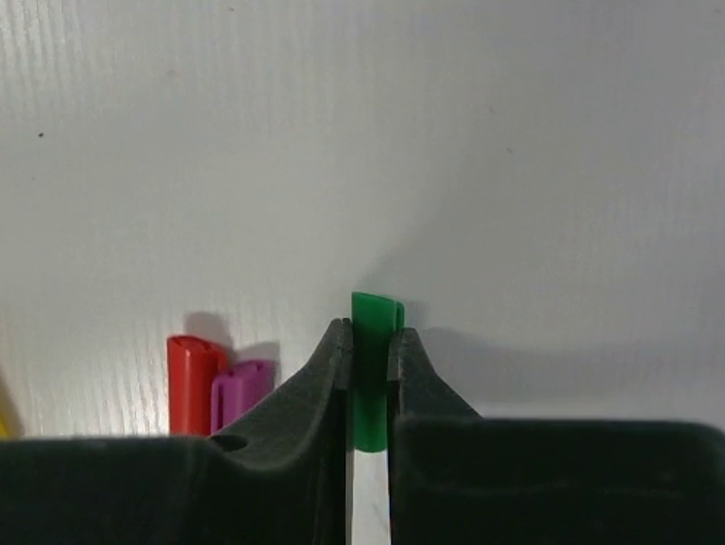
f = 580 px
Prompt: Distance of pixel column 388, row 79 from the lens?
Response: 14.7cm

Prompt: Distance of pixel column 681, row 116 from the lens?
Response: 14.5cm

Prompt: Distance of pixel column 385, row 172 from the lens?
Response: 15.2cm

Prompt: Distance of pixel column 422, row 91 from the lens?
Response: 14.7cm

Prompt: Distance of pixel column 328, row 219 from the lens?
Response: 15.5cm

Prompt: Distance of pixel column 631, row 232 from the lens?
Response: 15.2cm

